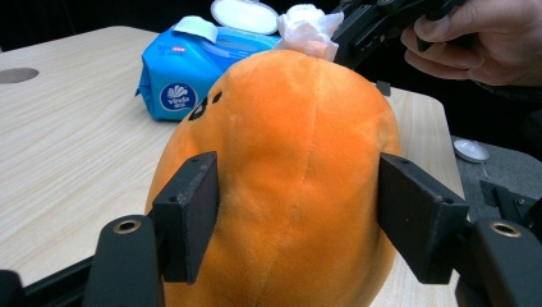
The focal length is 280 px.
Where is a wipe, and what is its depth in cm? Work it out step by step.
Location: (307, 27)
Edges: (278, 22), (331, 35)
Size in pixels = sqrt((331 - 278)^2 + (35 - 22)^2) = 55 px
Real size: about 2.7 cm
Distance = focal length * real size / size in pixels = 280 * 2.7 / 55 = 13.7 cm
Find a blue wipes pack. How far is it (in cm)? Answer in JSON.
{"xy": [191, 54], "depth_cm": 26.4}
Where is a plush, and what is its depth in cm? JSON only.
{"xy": [292, 118], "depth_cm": 8.6}
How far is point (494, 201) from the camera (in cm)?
118.4
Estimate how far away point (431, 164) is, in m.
0.278
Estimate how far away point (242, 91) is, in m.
0.093
